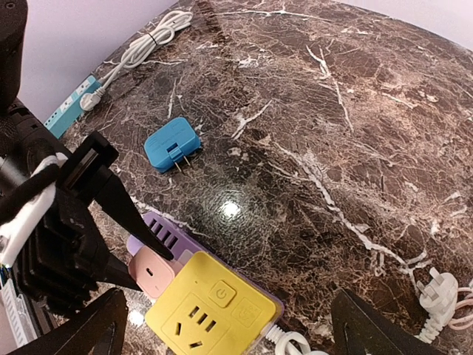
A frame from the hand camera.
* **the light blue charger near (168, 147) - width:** 65 mm
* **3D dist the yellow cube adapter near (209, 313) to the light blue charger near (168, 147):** 213 mm
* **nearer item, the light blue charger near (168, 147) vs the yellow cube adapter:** The yellow cube adapter
